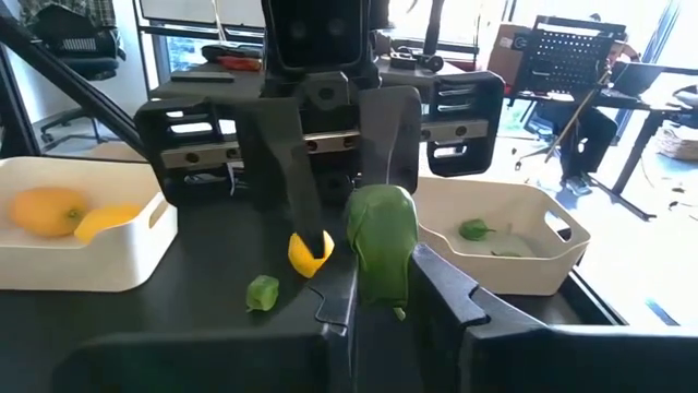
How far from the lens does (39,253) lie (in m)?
0.31

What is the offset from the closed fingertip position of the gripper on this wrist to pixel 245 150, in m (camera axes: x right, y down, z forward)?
(-0.061, -0.040, 0.053)

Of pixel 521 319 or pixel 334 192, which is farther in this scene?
pixel 334 192

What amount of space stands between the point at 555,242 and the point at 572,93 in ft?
6.43

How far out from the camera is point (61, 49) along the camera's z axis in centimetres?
243.5

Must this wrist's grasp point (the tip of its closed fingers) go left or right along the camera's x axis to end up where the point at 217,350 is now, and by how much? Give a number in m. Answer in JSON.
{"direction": "left", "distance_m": 0.024}

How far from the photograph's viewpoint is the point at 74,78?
1.468 ft

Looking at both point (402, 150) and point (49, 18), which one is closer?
point (402, 150)

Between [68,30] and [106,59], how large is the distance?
0.26 meters

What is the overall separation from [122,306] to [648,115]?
3.17 metres

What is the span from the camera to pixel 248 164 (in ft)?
0.55

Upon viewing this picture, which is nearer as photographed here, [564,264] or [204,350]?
[204,350]

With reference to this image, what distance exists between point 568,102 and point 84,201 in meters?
2.30

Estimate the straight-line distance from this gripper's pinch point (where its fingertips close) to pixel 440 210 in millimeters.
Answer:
390

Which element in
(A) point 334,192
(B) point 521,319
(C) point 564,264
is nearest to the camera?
(B) point 521,319

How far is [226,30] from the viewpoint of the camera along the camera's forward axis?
8.442 feet

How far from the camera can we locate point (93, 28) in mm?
2473

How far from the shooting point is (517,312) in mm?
64

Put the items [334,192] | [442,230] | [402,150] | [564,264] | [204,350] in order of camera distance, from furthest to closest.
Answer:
[442,230] → [564,264] → [334,192] → [402,150] → [204,350]

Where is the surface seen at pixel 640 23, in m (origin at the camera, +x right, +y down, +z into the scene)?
(2.416, -1.471, 2.978)

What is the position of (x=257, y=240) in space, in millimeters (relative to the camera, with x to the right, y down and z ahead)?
(-124, 55, 445)

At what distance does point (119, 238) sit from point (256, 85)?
0.67 meters

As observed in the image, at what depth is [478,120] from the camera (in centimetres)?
18.8

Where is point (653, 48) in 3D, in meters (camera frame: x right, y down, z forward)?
(2.653, -1.320, 3.126)

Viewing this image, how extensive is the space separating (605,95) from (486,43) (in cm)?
74.7

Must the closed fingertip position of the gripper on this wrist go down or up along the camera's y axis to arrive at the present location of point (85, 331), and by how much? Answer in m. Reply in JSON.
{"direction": "down", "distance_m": 0.099}

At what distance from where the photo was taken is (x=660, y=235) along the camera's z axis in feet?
7.27
